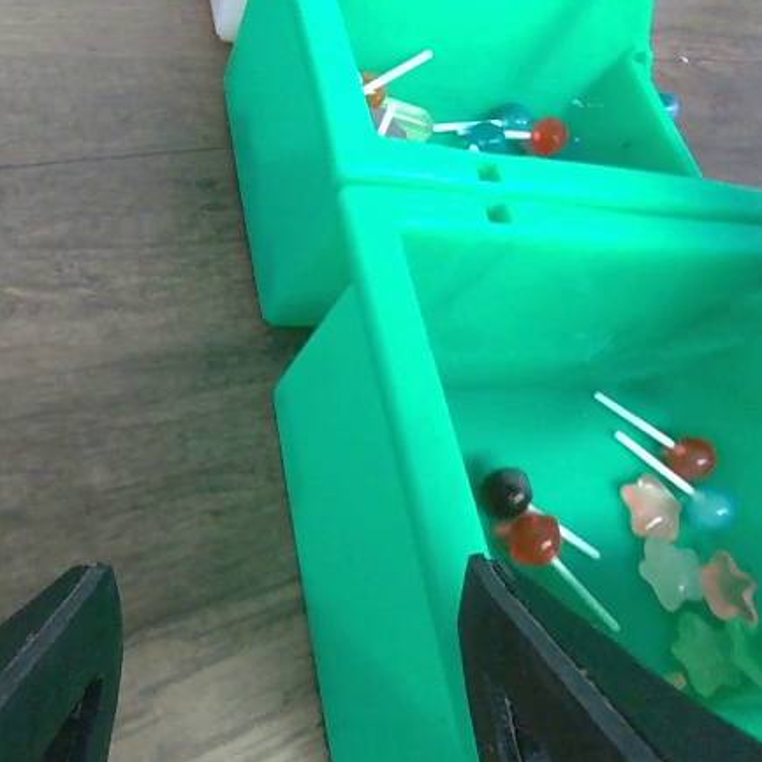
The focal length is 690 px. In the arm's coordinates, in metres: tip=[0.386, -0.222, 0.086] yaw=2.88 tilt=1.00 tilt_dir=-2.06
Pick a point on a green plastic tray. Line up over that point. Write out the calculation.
Green plastic tray: pixel (465, 347)
Spot straight below the gripper: (181, 660)
Gap right in the picture ≈ 0.065 m
Gap up in the picture ≈ 0.077 m
Picture right, in the arm's axes = (cos(yaw), sin(yaw)) = (cos(2.88), sin(2.88)) = (-0.966, 0.259)
Picture up, in the arm's axes = (-sin(yaw), cos(yaw)) = (-0.259, -0.966)
Move = gap right · picture right + gap up · picture up = 0.065 · (-0.966, 0.259) + 0.077 · (-0.259, -0.966) = (-0.083, -0.058) m
Goal = tip + move = (0.386, -0.222) + (-0.083, -0.058) = (0.303, -0.280) m
Distance to move = √((-0.083)² + (-0.058)²) = 0.101 m
Lined up already (within 0.02 m)? 0.101 ≥ 0.02, so no
